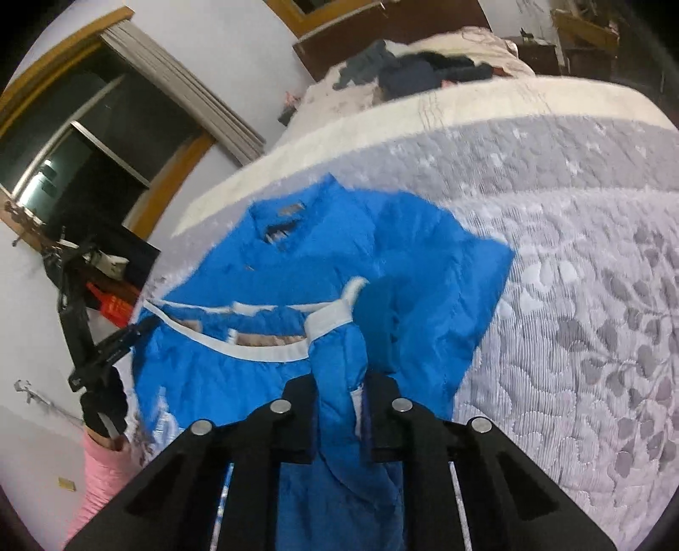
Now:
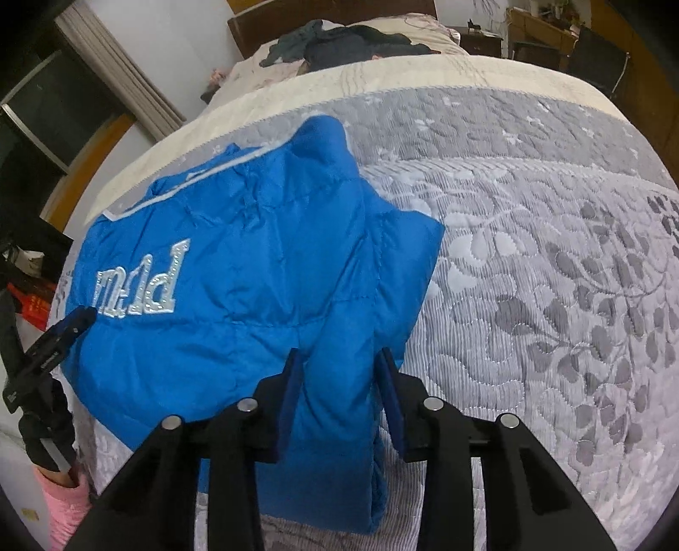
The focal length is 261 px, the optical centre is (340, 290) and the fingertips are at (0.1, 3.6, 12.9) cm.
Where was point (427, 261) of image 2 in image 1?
[499, 280]
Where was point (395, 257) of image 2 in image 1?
[473, 274]
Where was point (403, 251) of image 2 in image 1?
[480, 269]
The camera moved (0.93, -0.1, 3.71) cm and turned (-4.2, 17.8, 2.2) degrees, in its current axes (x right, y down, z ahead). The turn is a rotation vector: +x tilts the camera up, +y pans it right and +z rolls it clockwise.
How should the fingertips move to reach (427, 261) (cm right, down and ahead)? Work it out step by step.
In image 1: (499, 280)
Lens distortion: too large to triangulate
Depth ≈ 12.8 cm
Right of the camera ≈ 4.5 cm
Down from the camera ≈ -1.5 cm
From the fingertips = (right, down, depth) − fingertips = (4.5, -1.5, 12.8) − (0.1, 3.6, 12.9) = (4.4, -5.1, -0.1) cm
Would the fingertips close on that exact spot? no
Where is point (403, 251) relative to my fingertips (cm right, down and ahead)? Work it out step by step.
In image 1: (480, 269)
Lens distortion: too large to triangulate
Depth ≈ 12.3 cm
Right of the camera = (x − centre x) × depth ÷ focal length = (403 − 340) × 12.3 ÷ 261 = 3.0 cm
Down from the camera = (y − centre y) × depth ÷ focal length = (251 − 290) × 12.3 ÷ 261 = -1.8 cm
From the fingertips = (right, down, depth) − fingertips = (3.0, -1.8, 12.3) − (0.1, 3.6, 12.9) = (2.9, -5.4, -0.6) cm
Would the fingertips close on that exact spot? no
